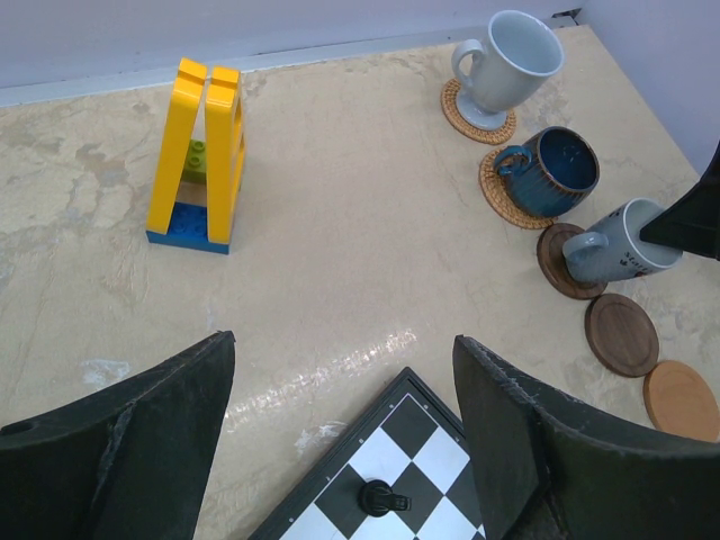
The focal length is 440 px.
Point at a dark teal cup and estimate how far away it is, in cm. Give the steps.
Location: (568, 174)
Opposite edges: (509, 195), (590, 148)
Apparent span = √((590 - 509)² + (195 - 148)²) = 94 px
True span ≈ 9.5 cm
Distance = focal length · true span / apparent span = 440 · 9.5 / 94 = 44.5 cm
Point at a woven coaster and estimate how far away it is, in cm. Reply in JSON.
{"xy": [501, 135], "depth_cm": 51.6}
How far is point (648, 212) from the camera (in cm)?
40.8
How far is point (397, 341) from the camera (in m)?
0.388
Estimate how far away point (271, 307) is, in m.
0.367
